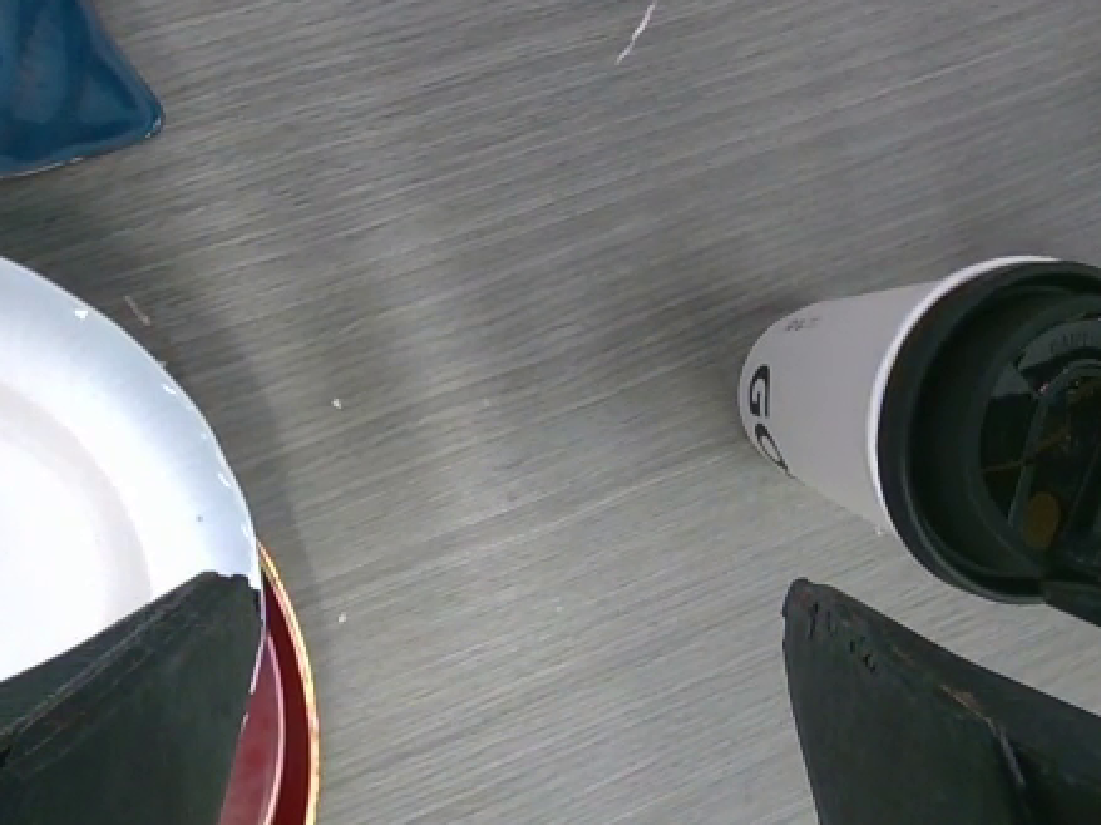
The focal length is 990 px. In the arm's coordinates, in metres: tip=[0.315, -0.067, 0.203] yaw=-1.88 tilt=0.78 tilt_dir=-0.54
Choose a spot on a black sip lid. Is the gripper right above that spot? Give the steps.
Black sip lid: pixel (1039, 430)
Spot straight below the gripper: (397, 461)
Offset right in the image ≈ 0.140 m
Offset up in the image ≈ 0.018 m
Image right, in the arm's axes = (cos(yaw), sin(yaw)) = (cos(-1.88), sin(-1.88)) = (-0.304, -0.953)
Image up, in the arm's axes = (-sin(yaw), cos(yaw)) = (0.953, -0.304)
Move = offset right × image right + offset up × image up = 0.140 × (-0.304, -0.953) + 0.018 × (0.953, -0.304) = (-0.025, -0.139) m
Goal = tip + move = (0.315, -0.067) + (-0.025, -0.139) = (0.290, -0.206) m
Length of the move = √((-0.025)² + (-0.139)²) = 0.141 m
Lined up (within 0.02 m)? 0.141 ≥ 0.02, so no
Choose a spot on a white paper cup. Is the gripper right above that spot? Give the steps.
White paper cup: pixel (831, 404)
Spot straight below the gripper: (397, 461)
Offset right in the image ≈ 0.112 m
Offset up in the image ≈ 0.022 m
Image right, in the arm's axes = (cos(yaw), sin(yaw)) = (cos(-1.88), sin(-1.88)) = (-0.304, -0.953)
Image up, in the arm's axes = (-sin(yaw), cos(yaw)) = (0.953, -0.304)
Move = offset right × image right + offset up × image up = 0.112 × (-0.304, -0.953) + 0.022 × (0.953, -0.304) = (-0.013, -0.113) m
Goal = tip + move = (0.315, -0.067) + (-0.013, -0.113) = (0.302, -0.180) m
Length of the move = √((-0.013)² + (-0.113)²) = 0.114 m
Lined up (within 0.02 m)? 0.114 ≥ 0.02, so no
